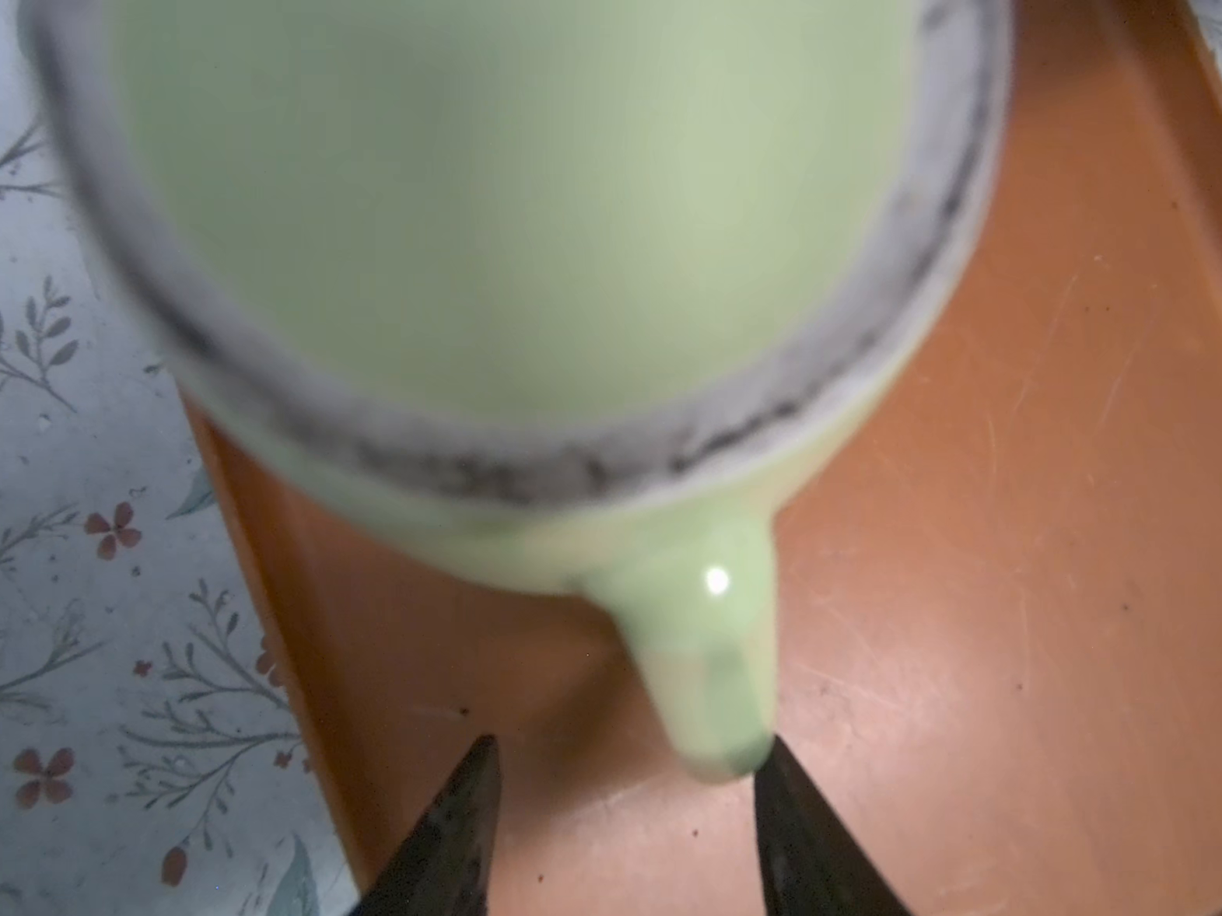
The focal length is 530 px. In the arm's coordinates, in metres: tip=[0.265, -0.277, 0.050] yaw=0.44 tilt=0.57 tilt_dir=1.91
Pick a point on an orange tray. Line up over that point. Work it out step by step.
Orange tray: at (1078, 549)
Where the gripper would land: (612, 705)
Gap right in the image: about 0.124 m
Gap up in the image: about 0.034 m
Image right, in the arm's axes = (cos(yaw), sin(yaw)) = (cos(0.44), sin(0.44)) = (0.905, 0.426)
Image up, in the arm's axes = (-sin(yaw), cos(yaw)) = (-0.426, 0.905)
Move = gap right * image right + gap up * image up = 0.124 * (0.905, 0.426) + 0.034 * (-0.426, 0.905) = (0.098, 0.084) m
New position = tip + move = (0.265, -0.277) + (0.098, 0.084) = (0.363, -0.193) m
Distance to move = sqrt(0.098^2 + 0.084^2) = 0.129 m
Lined up before the move (within 0.02 m)? 0.129 >= 0.02, so no
